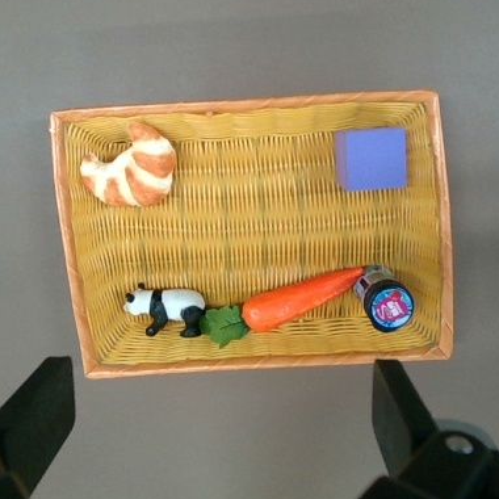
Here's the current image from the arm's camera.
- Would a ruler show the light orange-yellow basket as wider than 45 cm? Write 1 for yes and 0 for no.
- 0
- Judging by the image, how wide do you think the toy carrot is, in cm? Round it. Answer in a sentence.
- The real-world width of the toy carrot is close to 3 cm.
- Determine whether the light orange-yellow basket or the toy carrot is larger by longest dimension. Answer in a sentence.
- When the light orange-yellow basket is compared to the toy carrot, the one with the greater longest dimension is the light orange-yellow basket.
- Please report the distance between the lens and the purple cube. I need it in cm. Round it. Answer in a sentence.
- The distance from the camera to the purple cube is 52 cm.
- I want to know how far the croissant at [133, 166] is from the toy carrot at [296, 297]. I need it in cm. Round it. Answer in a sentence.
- The croissant and the toy carrot are 23 cm apart.
